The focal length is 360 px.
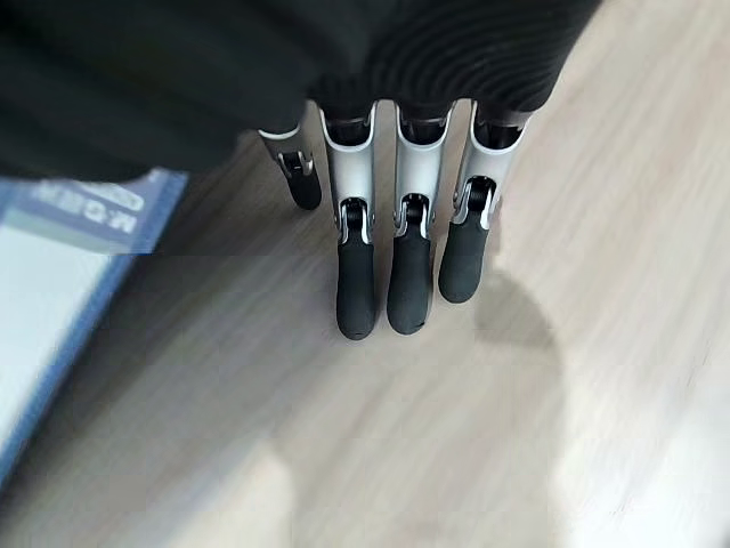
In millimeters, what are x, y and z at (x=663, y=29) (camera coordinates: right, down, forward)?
(162, -135, 181)

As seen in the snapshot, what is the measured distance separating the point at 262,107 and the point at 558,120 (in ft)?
0.56

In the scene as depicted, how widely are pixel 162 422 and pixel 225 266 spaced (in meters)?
0.08

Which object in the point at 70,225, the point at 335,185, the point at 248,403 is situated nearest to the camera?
the point at 70,225

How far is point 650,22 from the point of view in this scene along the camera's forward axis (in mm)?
186

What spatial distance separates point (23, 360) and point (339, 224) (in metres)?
0.11

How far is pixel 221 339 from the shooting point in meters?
0.17

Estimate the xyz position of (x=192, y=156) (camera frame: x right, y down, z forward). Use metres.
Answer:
(-0.027, -0.024, 0.064)

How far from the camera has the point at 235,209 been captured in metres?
0.20

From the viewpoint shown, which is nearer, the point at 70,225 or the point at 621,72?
the point at 70,225

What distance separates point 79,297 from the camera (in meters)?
0.11

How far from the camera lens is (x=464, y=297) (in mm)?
139

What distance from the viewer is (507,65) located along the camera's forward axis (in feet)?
0.23

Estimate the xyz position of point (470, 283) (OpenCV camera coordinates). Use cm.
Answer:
(4.7, -0.3, 13.6)

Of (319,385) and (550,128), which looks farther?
(550,128)

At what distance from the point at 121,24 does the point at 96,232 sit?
0.235ft

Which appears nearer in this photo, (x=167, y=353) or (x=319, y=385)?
(x=319, y=385)

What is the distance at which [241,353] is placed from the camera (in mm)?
162

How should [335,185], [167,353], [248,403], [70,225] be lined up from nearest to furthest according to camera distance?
[70,225] → [335,185] → [248,403] → [167,353]

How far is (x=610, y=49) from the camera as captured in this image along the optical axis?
0.18 metres

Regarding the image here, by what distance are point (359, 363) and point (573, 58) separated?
0.20m

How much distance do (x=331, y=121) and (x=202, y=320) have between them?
0.370 feet

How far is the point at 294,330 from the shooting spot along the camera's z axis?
16.0cm
